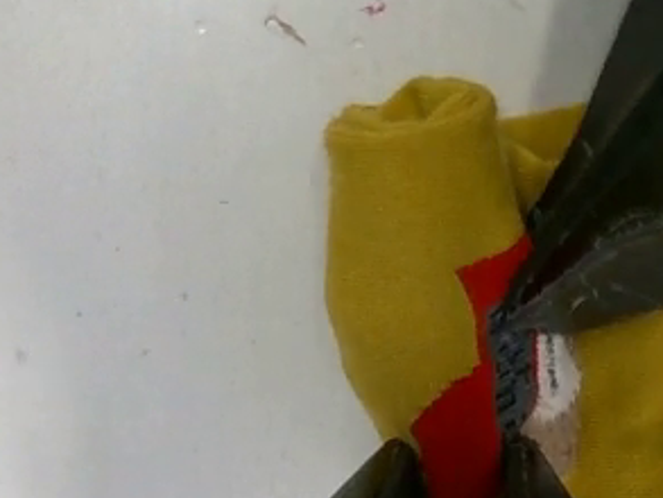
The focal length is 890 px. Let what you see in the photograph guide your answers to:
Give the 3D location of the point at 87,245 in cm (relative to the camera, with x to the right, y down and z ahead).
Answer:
(-4.1, 0.0, 16.1)

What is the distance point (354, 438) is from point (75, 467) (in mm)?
52

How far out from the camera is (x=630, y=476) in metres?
0.153

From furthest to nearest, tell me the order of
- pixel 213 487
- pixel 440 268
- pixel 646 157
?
1. pixel 213 487
2. pixel 440 268
3. pixel 646 157

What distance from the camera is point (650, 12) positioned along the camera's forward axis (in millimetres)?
106

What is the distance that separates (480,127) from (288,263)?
0.158 feet

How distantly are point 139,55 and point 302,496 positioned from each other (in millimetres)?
82

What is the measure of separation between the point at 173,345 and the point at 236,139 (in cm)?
3.8

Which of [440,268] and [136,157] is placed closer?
[440,268]

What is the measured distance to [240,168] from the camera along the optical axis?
156 mm

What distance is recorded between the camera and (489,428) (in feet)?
0.435

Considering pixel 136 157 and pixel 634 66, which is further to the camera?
pixel 136 157

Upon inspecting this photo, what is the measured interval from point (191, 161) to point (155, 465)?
0.057 metres

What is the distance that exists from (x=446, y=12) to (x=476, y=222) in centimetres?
4.0

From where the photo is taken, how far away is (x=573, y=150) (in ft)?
0.394

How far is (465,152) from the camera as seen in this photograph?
124mm

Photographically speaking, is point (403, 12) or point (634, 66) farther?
point (403, 12)

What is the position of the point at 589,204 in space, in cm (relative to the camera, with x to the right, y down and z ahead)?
(3.4, -0.6, 11.5)

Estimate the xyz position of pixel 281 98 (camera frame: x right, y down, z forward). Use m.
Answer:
(-0.007, -0.024, 0.152)

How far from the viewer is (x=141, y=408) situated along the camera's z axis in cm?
16.7

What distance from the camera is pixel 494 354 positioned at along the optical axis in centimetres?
13.0

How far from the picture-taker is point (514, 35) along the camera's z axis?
0.480ft

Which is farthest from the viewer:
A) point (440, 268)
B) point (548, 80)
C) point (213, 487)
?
point (213, 487)
